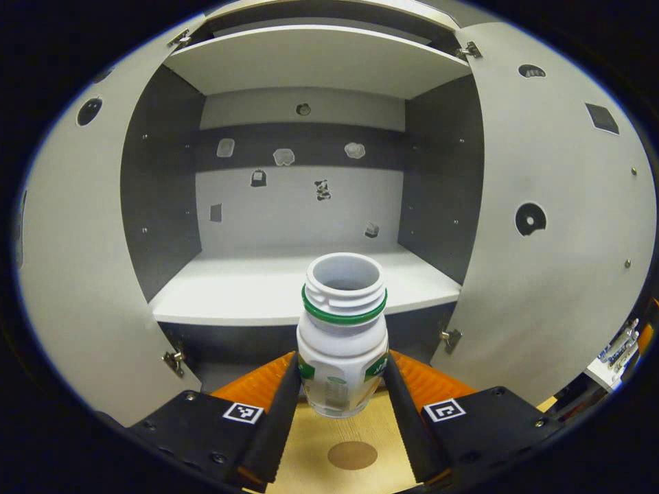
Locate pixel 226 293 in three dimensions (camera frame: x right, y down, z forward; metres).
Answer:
(-0.151, 0.076, 0.288)

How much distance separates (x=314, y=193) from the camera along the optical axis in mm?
490

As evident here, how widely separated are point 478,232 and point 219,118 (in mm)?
573

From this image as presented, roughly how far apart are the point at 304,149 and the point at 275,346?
0.494 metres

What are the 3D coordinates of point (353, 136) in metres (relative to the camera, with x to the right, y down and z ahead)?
(0.051, -0.291, 0.449)

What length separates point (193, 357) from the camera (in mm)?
316

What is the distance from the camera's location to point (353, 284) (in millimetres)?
109

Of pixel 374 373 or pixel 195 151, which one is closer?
pixel 374 373

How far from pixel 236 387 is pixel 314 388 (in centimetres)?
5.2

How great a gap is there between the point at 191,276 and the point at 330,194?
1.167ft

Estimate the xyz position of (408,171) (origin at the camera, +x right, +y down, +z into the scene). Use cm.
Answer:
(18.6, -20.4, 46.9)

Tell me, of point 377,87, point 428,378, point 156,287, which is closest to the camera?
point 428,378

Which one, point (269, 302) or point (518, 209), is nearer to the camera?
point (518, 209)

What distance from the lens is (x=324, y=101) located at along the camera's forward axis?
0.404 metres

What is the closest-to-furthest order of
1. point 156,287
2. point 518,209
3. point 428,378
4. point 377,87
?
point 428,378 < point 518,209 < point 156,287 < point 377,87

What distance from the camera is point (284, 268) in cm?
38.9

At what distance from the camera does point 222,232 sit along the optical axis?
48.1 centimetres

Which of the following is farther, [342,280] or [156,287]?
[156,287]

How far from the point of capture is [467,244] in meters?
0.292

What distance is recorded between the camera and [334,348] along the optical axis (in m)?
0.090

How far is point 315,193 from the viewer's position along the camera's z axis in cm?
48.9

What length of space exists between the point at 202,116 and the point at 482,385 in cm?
80.5

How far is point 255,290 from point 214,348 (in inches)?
9.23
